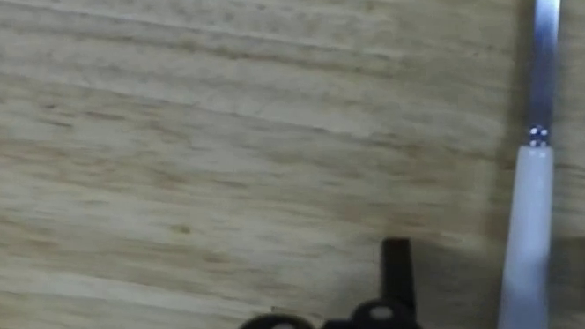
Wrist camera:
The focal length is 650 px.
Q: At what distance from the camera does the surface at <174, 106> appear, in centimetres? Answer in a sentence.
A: Along the camera's viewing axis, the surface at <174, 106> is 16.9 centimetres out.
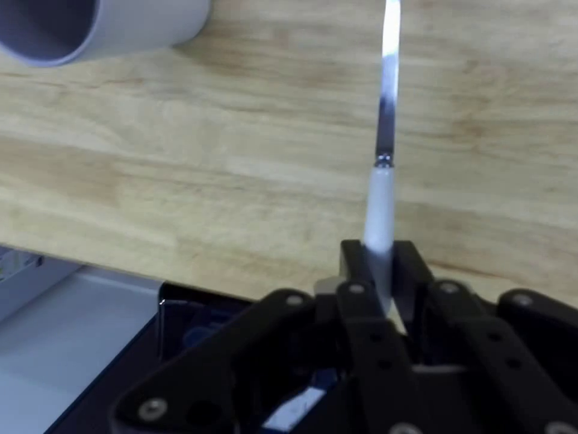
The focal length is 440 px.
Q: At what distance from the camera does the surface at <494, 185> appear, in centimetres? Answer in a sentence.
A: Along the camera's viewing axis, the surface at <494, 185> is 30.4 centimetres out.
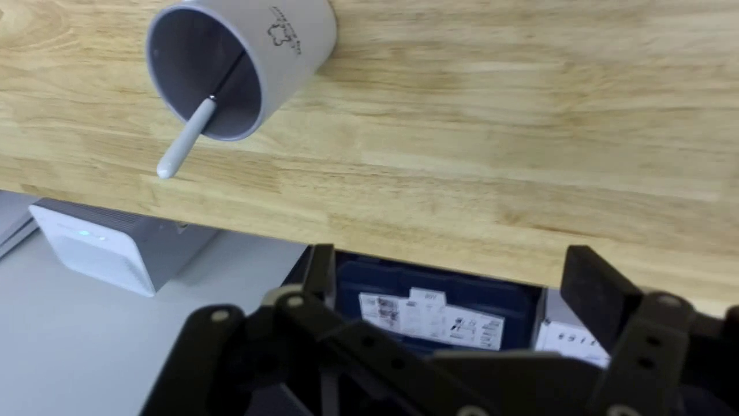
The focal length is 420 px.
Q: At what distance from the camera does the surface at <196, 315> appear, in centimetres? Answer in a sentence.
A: Along the camera's viewing axis, the surface at <196, 315> is 10.8 centimetres out.
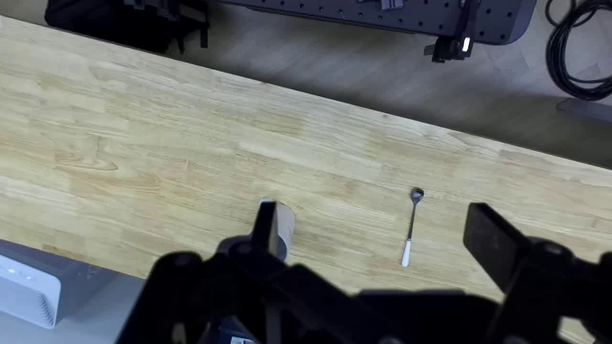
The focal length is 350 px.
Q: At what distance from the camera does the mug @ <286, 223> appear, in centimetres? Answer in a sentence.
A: Along the camera's viewing axis, the mug @ <286, 223> is 65.4 centimetres out.
